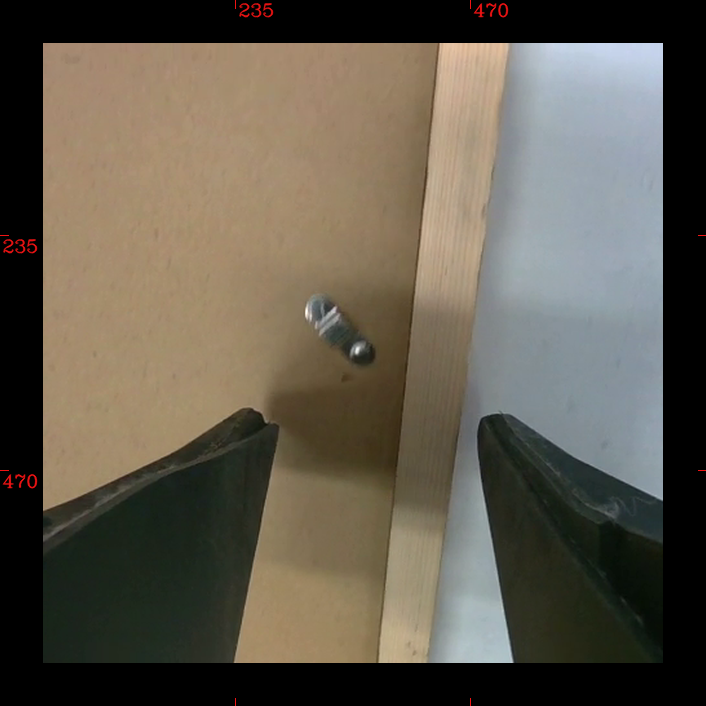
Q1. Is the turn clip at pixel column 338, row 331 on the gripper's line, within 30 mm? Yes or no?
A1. yes

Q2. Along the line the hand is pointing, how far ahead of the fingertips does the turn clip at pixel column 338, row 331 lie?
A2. About 23 mm, forward only.

